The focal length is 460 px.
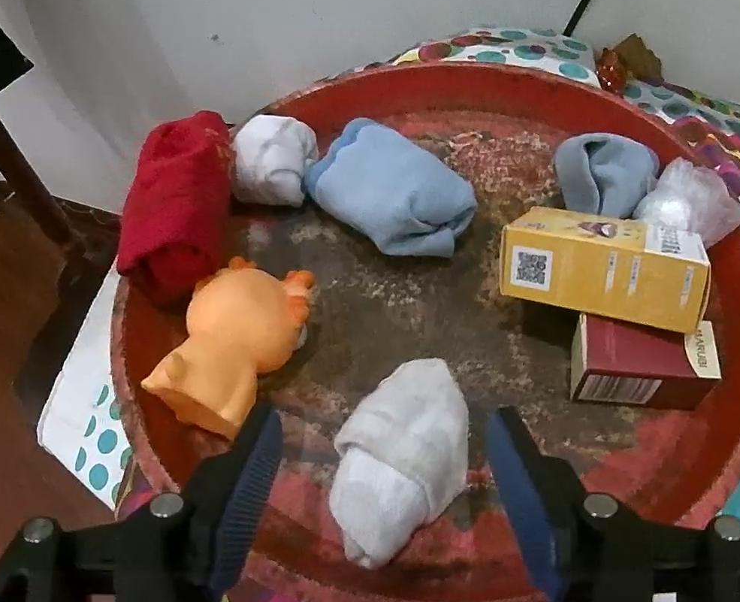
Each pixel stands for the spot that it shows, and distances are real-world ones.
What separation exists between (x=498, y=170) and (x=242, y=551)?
25.6 cm

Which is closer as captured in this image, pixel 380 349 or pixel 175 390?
pixel 175 390

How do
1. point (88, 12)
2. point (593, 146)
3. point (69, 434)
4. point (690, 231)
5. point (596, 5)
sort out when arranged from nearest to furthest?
point (690, 231) < point (593, 146) < point (596, 5) < point (69, 434) < point (88, 12)

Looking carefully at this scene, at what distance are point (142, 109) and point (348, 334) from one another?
754 mm

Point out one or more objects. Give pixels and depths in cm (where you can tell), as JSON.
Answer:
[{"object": "yellow box", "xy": [603, 269], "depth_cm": 16.1}, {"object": "grey-blue roll", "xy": [603, 171], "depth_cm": 20.2}, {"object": "red sock roll", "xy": [172, 209], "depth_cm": 18.7}, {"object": "clear plastic bag", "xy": [686, 205]}, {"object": "white sock roll", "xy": [400, 472], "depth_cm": 14.4}, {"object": "light blue roll", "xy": [390, 186], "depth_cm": 21.3}]

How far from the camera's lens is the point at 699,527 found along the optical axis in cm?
10.7

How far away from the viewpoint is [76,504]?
846 millimetres

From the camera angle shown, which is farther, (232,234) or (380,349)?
(232,234)

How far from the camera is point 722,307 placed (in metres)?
0.184

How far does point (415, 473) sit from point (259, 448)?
6.2 centimetres

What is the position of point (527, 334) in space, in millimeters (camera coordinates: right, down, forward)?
(72, 16, 204)

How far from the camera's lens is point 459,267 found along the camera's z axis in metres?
0.233

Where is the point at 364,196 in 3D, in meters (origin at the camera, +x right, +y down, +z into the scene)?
(-0.003, -0.050, 0.220)

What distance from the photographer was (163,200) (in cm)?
18.9

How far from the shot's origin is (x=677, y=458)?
0.154 m

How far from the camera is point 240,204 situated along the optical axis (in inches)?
11.32

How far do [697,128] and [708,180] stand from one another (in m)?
0.144

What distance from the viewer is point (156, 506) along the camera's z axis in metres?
0.074
